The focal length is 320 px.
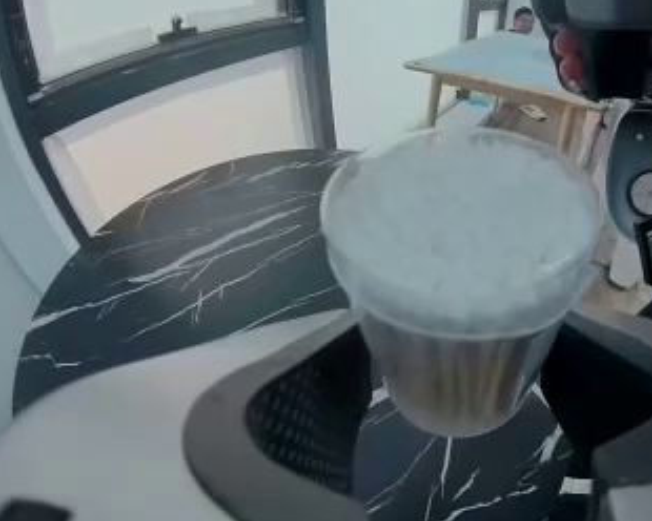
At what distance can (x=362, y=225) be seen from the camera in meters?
0.077

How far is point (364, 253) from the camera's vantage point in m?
0.075

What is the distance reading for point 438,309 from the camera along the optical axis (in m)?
0.066

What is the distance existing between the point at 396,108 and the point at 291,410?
1.832 m

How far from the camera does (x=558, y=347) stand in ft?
0.278

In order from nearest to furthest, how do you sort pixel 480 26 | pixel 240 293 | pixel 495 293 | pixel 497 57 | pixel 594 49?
pixel 495 293 < pixel 594 49 < pixel 240 293 < pixel 497 57 < pixel 480 26

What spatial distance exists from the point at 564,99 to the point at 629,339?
1.094m

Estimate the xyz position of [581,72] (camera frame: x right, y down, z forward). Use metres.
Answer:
(0.118, -0.086, 0.099)

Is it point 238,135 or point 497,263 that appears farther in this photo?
point 238,135

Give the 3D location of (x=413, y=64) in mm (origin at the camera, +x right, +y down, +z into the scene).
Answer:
(299, -756, 1049)

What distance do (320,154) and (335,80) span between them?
0.732 m

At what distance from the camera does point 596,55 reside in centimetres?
8.9

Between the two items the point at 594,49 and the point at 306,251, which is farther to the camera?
the point at 306,251

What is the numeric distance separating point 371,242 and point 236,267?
0.463 metres

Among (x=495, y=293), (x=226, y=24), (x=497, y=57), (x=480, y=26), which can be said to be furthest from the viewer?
(x=480, y=26)

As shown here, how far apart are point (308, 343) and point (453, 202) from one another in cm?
5.7

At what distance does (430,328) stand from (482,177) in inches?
1.53

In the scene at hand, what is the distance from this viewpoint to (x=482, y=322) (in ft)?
0.207

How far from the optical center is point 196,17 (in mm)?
788

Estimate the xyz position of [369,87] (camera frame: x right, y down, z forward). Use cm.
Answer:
(16.7, -83.0, 140.0)

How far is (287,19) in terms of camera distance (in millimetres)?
915

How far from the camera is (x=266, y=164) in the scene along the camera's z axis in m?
0.696

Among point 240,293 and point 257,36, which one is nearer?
point 240,293
